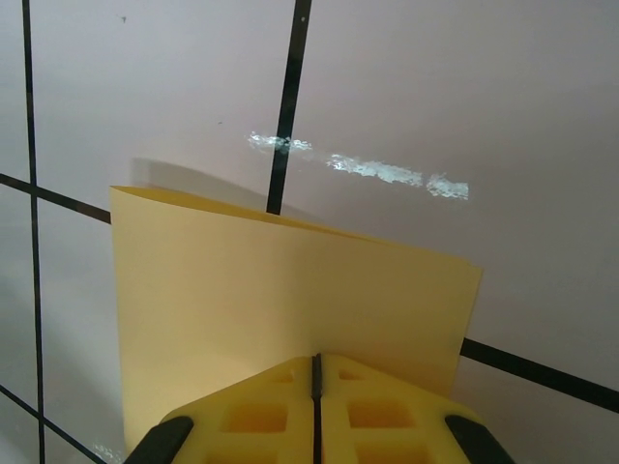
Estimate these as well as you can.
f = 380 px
For pixel column 82, row 132 and pixel column 372, row 321, which is farther from the camera? Tell me briefly.
Answer:
Pixel column 82, row 132 is further away.
For pixel column 248, row 373 and pixel column 510, row 110, which is farther from the camera? Tell me briefly.
Answer:
Pixel column 248, row 373 is further away.
For the counter located at column 434, row 88 and pixel column 19, row 364, which is farther from the camera? Tell me briefly.
Answer:
Pixel column 19, row 364 is further away.
Please tell me the depth of pixel column 447, row 78 as seen from the camera. Tell me briefly.
Answer:
It's 7.0cm away.
